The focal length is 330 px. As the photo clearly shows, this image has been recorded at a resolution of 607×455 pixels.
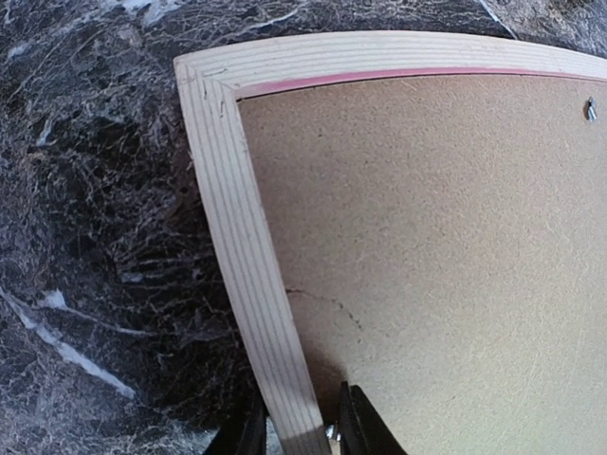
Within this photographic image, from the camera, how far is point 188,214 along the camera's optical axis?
9.5cm

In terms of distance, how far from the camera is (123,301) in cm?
9.1

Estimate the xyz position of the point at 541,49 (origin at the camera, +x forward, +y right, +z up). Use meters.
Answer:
(0.113, 0.124, 0.090)

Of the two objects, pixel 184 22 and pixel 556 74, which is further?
pixel 556 74

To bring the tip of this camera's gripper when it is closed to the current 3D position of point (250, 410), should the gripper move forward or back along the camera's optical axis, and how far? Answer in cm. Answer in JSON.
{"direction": "back", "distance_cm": 1.8}

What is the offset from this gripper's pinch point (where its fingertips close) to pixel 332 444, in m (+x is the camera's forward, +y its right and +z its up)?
(0.006, 0.011, -0.023)

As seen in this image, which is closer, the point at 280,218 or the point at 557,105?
the point at 280,218

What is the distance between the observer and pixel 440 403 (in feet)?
0.355

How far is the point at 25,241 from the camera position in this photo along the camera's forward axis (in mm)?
83

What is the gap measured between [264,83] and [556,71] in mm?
153

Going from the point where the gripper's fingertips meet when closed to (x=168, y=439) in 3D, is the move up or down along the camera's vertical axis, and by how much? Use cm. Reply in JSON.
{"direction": "down", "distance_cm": 2.2}

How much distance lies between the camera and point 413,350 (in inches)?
4.13

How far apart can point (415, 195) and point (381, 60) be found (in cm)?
4.7

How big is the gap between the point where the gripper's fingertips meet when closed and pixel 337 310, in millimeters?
31

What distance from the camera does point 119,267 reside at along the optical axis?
0.297ft

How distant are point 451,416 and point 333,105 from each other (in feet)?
0.427

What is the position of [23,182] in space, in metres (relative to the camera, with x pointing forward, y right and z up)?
(0.082, -0.091, 0.015)

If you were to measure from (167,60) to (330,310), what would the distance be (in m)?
0.097

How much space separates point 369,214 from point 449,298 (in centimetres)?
4.4

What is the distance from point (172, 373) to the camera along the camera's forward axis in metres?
0.095

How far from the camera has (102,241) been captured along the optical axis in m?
0.089

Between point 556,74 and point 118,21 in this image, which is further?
point 556,74

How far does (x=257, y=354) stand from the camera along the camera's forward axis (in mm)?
87

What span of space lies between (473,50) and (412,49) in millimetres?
32

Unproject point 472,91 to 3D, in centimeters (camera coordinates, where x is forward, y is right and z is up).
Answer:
(10.9, 7.1, 5.5)
